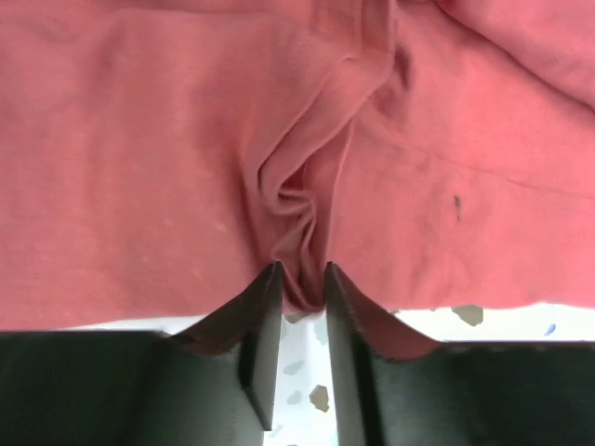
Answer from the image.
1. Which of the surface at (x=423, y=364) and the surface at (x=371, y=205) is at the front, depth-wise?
The surface at (x=423, y=364)
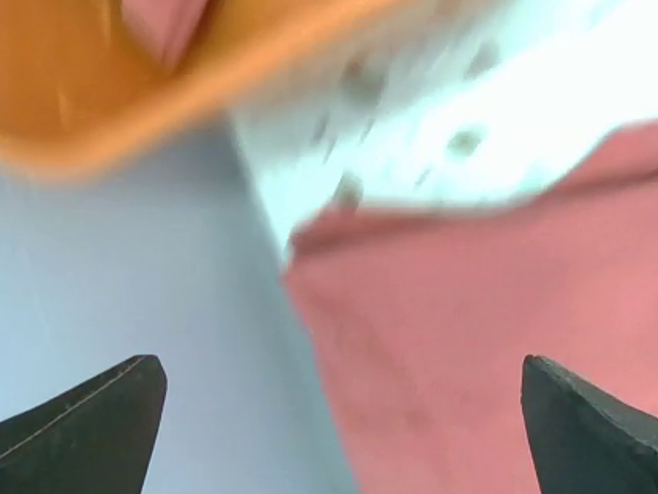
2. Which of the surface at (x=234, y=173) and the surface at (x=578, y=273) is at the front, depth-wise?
The surface at (x=578, y=273)
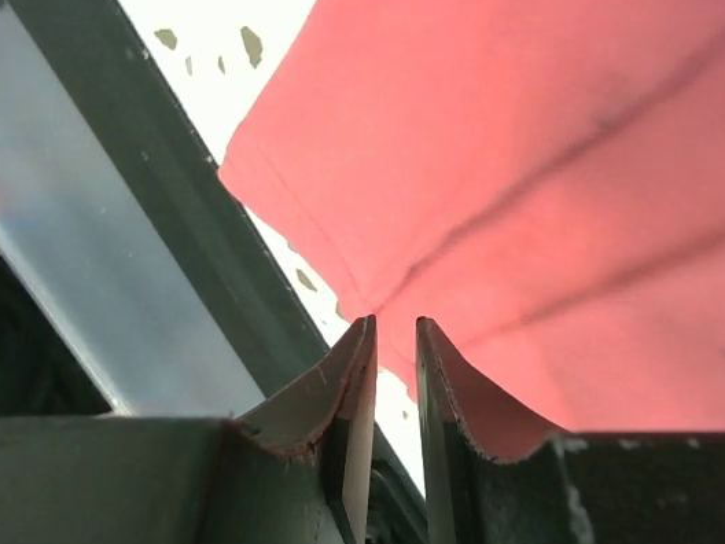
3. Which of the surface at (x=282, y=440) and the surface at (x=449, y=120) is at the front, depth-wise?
The surface at (x=282, y=440)
